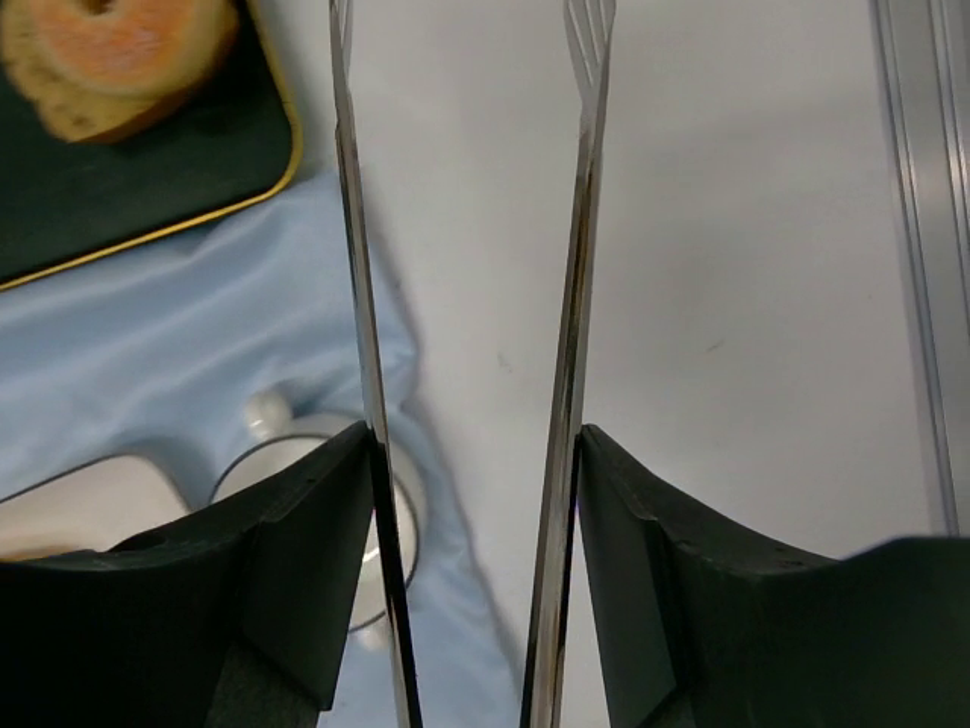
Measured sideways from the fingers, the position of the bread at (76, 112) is 19.7 cm left.
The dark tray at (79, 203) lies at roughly 30.7 cm from the camera.
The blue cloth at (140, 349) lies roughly 25.0 cm from the fingertips.
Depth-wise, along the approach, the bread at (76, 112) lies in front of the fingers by 18.8 cm.
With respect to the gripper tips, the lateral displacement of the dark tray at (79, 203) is 21.4 cm left.
